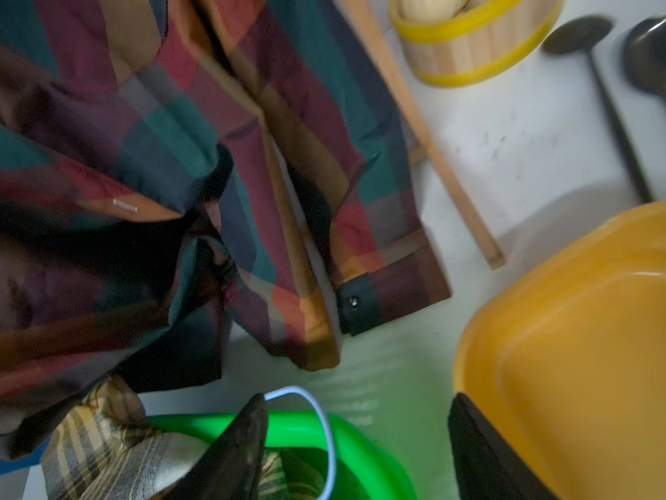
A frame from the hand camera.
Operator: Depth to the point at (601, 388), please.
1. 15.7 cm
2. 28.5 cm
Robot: 1
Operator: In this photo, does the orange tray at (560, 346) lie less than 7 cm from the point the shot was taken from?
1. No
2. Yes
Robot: 1
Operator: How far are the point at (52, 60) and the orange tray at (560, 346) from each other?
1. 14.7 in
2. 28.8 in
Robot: 1
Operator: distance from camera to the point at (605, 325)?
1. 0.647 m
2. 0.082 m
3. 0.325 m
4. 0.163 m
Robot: 4
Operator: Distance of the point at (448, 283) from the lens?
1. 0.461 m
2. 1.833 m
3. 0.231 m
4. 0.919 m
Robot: 3
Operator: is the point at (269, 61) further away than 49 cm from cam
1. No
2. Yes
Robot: 1
